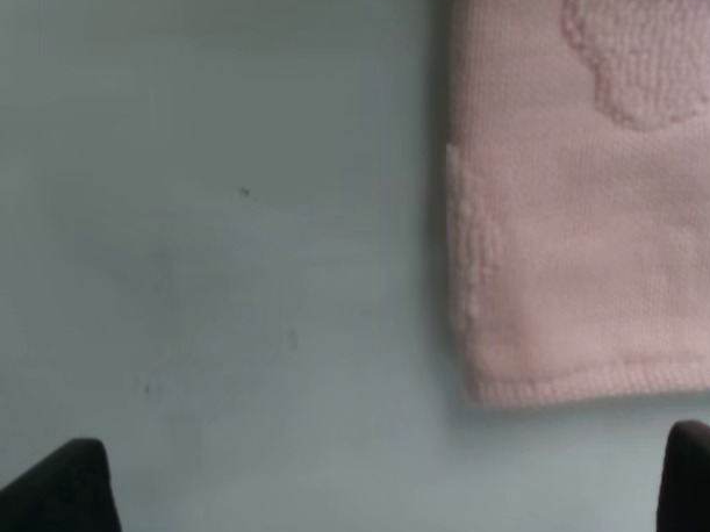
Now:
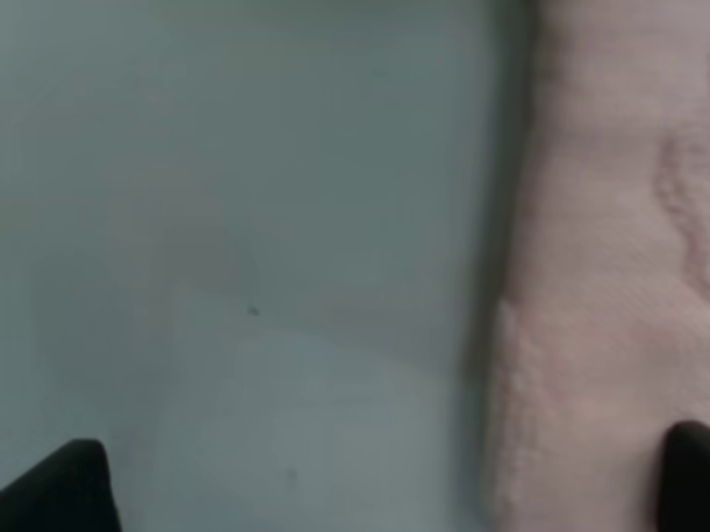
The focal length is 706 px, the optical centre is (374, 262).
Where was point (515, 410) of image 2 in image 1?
[466, 234]
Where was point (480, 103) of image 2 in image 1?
out of view
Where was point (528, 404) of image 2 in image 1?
[476, 227]
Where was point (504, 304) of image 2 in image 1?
[449, 146]
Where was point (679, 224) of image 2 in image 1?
[584, 57]
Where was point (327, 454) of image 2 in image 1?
[316, 307]
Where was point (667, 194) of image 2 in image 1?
[571, 32]
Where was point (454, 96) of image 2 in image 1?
out of view
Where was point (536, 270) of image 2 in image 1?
[471, 110]
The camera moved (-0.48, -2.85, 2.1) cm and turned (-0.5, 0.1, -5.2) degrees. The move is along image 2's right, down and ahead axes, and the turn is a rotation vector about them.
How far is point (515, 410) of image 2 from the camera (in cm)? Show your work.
In image 1: (466, 234)
Lens distortion: small
Corrected for the turn = (466, 234) rotated by (0.5, -0.1, 5.2) degrees = (467, 236)
Shift in y = 236 - 410 = -174 px
Pixels from centre = 236 - 262 = -26 px
Depth = (focal length * move down - pixels from centre * move ahead) / shift = (706 * (-2.85) - (-26) * 2.1) / (-174) = (-2012.1 - (-54.6)) / (-174) = -1957.5 / (-174) = 11.2 cm
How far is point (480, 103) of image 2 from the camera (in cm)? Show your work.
In image 1: out of view, so can't triangulate
Depth ~ 11.1 cm
